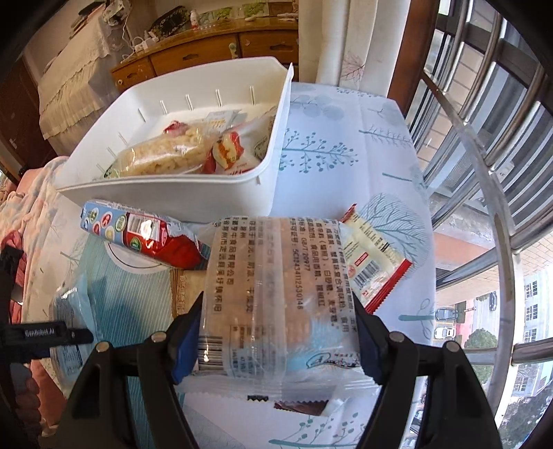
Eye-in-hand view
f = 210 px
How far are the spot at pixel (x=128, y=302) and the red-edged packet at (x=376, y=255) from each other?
~26.1 centimeters

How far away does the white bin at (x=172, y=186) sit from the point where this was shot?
~14.0 centimeters

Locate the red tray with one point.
This image doesn't seem to have a red tray in it.

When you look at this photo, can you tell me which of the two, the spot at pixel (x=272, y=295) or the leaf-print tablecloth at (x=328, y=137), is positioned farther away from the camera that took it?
the leaf-print tablecloth at (x=328, y=137)

